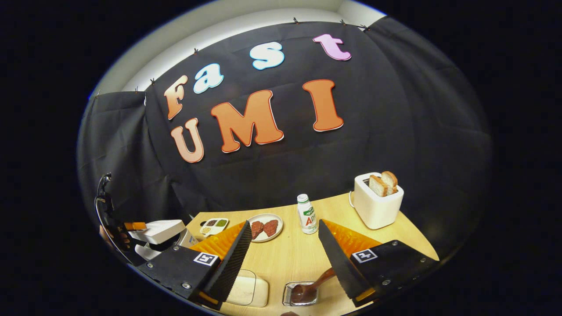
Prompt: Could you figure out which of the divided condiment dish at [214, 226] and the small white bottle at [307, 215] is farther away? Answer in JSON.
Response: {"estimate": "divided condiment dish"}

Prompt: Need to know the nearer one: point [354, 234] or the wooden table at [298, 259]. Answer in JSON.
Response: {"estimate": "point [354, 234]"}

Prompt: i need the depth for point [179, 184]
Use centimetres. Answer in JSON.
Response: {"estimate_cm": 93.0}

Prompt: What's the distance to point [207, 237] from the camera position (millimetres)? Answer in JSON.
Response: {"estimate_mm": 561}

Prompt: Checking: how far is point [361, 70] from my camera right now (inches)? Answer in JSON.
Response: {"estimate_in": 21.6}

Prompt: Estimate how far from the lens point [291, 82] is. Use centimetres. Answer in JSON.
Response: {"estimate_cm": 61.9}

